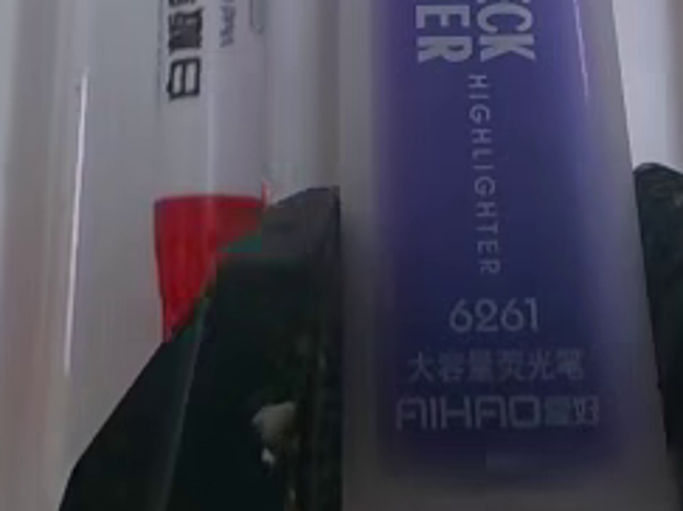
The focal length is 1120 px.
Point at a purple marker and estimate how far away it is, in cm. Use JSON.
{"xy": [498, 369], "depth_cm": 8.0}
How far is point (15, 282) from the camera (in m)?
0.132
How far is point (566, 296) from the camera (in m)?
0.081
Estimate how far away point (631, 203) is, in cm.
8.6
